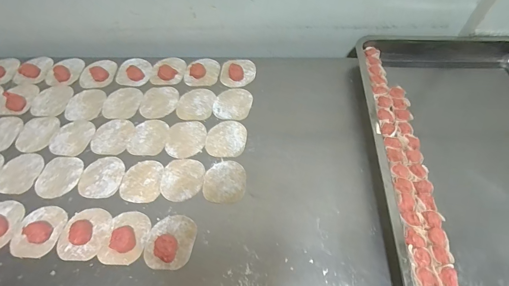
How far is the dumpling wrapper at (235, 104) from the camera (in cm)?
64.1
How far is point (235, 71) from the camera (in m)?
0.68
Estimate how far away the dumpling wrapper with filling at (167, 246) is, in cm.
48.2
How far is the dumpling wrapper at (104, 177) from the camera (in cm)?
55.9
